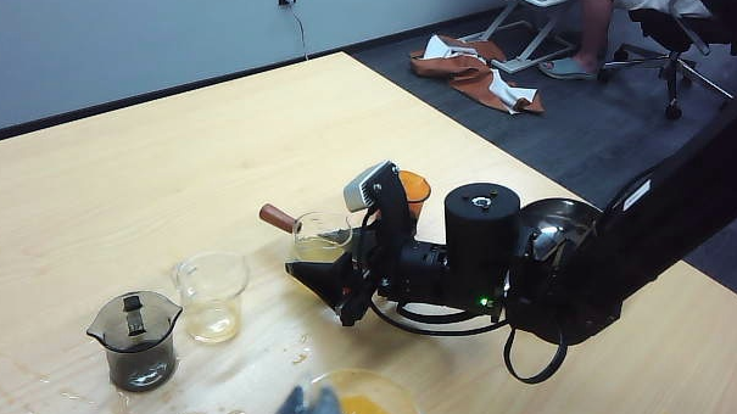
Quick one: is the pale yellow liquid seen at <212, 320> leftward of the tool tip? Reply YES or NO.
YES.
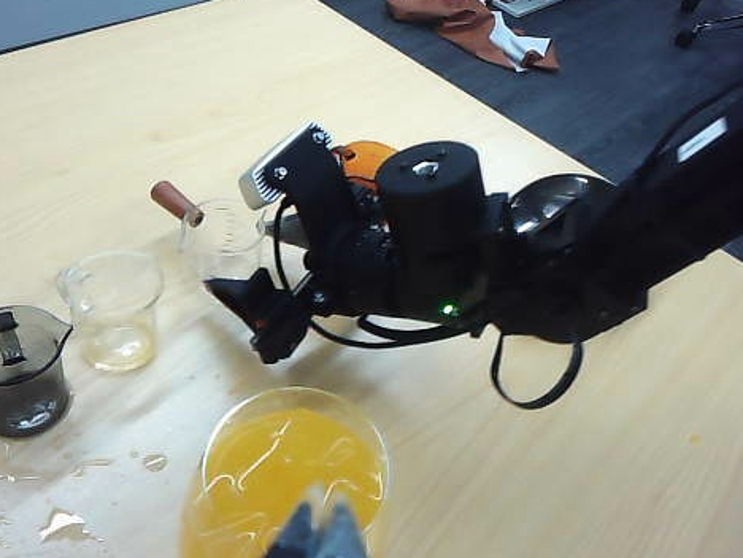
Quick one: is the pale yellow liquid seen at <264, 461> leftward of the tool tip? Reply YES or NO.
YES.
